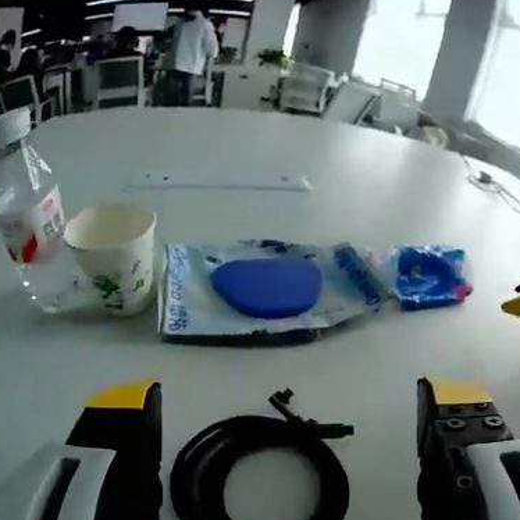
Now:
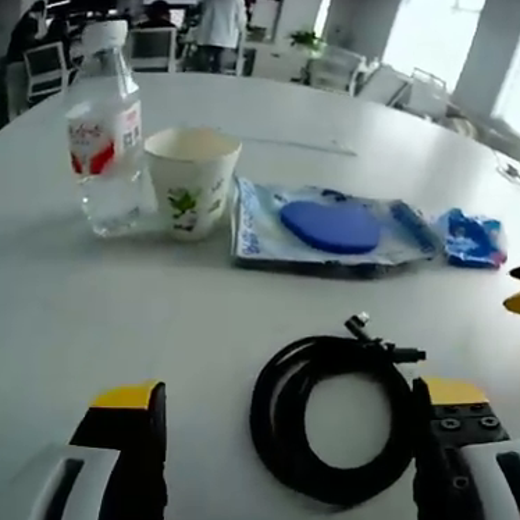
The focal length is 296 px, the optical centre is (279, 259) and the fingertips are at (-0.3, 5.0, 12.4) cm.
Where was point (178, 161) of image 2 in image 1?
[93, 250]
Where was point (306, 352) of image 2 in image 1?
[226, 432]
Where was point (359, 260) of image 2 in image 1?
[290, 326]
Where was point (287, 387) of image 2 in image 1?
[209, 464]
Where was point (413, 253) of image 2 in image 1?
[356, 308]
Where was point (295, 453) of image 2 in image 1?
out of view
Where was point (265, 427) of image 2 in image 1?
[188, 503]
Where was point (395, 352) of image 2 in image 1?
[318, 428]
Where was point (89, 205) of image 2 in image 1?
[31, 287]
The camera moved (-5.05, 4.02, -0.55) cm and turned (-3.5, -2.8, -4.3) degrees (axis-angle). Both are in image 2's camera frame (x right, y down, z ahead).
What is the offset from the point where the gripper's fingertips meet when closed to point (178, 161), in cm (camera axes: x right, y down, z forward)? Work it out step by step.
In image 1: (93, 250)
Lens distortion: too large to triangulate
Depth ≈ 18.4 cm
Right of the camera ≈ -6.8 cm
Down from the camera ≈ -6.6 cm
Offset = (right, down, depth) - fingertips = (-6.8, -6.6, 18.4) - (-0.3, 5.0, 12.4) = (-6.5, -11.6, 6.0) cm
Between the fingers? no
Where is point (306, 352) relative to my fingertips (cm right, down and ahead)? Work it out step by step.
In image 1: (226, 432)
Lens distortion: too large to triangulate
Depth ≈ 17.7 cm
Right of the camera ≈ 1.7 cm
Down from the camera ≈ 5.8 cm
Offset = (right, down, depth) - fingertips = (1.7, 5.8, 17.7) - (-0.3, 5.0, 12.4) = (2.0, 0.8, 5.3) cm
Between the fingers? no
